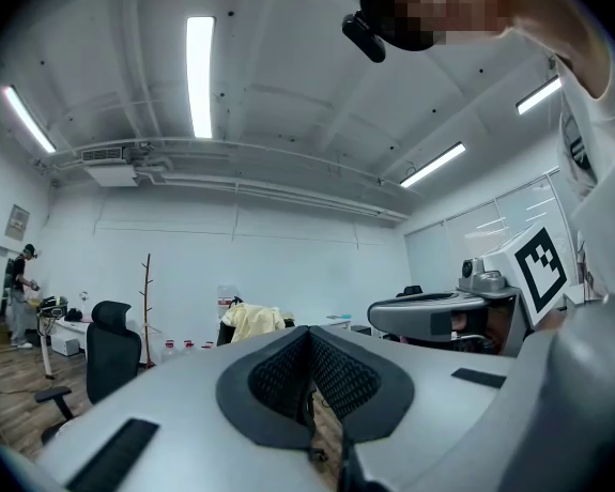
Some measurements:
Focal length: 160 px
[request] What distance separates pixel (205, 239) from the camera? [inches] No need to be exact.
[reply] Looks like 88 inches.
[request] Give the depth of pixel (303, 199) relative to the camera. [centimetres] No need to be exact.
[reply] Roughly 258 centimetres.
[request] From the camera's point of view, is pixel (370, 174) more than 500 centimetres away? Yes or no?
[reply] No
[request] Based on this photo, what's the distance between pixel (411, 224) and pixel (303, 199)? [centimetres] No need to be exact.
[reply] 266 centimetres or so.
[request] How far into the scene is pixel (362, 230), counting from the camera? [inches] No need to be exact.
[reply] That's 138 inches.
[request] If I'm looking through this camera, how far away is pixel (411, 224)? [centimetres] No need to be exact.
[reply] That's 342 centimetres.
